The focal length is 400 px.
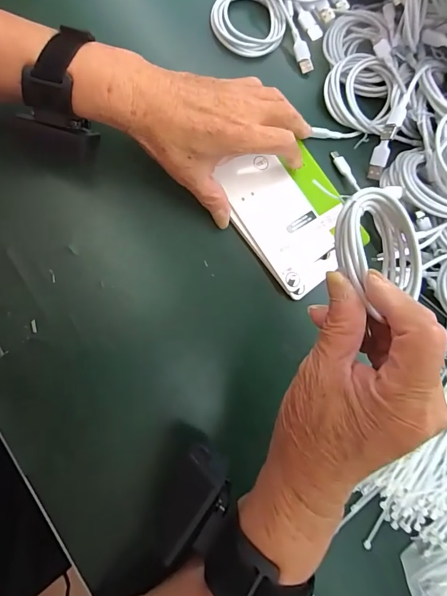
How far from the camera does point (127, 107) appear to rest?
0.269 metres

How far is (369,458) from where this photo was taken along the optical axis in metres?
0.227

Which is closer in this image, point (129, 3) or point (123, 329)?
point (123, 329)

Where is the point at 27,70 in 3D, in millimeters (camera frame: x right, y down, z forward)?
(-138, -161, 248)

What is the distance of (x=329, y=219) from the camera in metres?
0.374

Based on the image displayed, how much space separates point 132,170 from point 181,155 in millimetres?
77

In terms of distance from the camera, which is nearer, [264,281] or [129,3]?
[264,281]

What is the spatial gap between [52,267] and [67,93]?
14.4 cm

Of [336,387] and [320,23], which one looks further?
[320,23]

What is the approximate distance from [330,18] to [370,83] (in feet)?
0.273

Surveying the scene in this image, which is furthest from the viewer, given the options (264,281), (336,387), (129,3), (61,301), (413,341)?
(129,3)

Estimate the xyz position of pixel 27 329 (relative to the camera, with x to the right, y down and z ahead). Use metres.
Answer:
(-0.161, 0.022, 0.323)

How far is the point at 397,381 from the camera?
0.210m

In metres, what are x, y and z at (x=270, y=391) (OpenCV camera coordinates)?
(0.038, 0.073, 0.355)

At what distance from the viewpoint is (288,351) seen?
0.364 metres

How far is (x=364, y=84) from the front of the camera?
0.395 meters

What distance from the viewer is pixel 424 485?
36.2cm

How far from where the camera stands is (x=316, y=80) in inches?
15.50

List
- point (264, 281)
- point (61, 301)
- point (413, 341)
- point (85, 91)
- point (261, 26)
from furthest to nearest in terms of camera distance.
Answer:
point (261, 26)
point (264, 281)
point (61, 301)
point (85, 91)
point (413, 341)

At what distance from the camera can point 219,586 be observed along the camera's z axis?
0.838 ft

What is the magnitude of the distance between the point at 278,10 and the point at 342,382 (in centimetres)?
38.4

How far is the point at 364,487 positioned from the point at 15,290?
0.325 metres

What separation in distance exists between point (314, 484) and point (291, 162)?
0.244m
